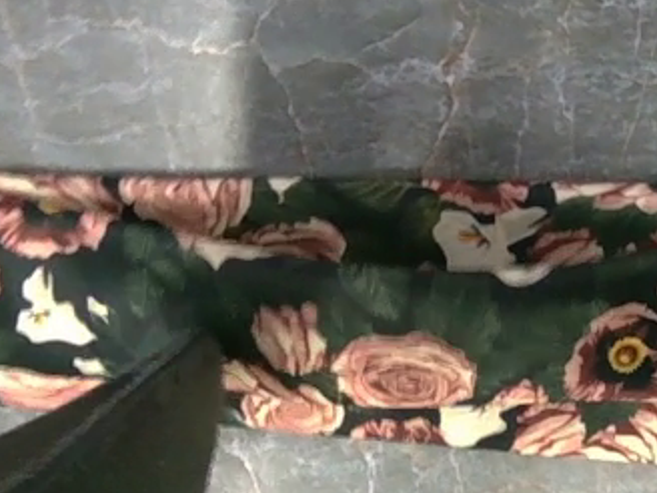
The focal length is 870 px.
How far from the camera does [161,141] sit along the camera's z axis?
15.2cm

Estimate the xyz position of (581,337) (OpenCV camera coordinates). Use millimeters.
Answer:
(45, 16, 149)

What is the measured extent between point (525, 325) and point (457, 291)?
0.01 m

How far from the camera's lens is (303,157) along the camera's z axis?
0.488ft

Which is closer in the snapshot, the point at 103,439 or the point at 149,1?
the point at 103,439

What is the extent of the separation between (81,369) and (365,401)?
54 mm

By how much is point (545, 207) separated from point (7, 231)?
95 mm

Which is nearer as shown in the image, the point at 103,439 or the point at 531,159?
the point at 103,439

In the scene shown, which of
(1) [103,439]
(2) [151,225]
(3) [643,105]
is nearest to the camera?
(1) [103,439]

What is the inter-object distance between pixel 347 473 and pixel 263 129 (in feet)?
0.23

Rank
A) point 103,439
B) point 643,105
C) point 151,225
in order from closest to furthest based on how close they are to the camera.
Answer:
1. point 103,439
2. point 643,105
3. point 151,225

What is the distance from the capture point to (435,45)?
0.449 ft

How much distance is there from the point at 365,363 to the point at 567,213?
0.152 ft

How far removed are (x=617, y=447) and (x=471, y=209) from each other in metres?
0.06

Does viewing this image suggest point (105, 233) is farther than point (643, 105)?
Yes

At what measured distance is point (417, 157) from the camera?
0.475ft

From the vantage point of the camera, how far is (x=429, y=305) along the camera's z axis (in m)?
0.15

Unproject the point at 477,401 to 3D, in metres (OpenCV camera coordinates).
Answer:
(0.028, 0.029, 0.158)

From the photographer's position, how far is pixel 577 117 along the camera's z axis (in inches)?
5.40

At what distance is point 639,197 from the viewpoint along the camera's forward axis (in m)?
0.14

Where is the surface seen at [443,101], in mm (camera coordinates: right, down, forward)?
(19, -24, 140)

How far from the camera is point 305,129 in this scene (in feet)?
0.48

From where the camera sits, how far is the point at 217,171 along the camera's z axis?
6.01 inches
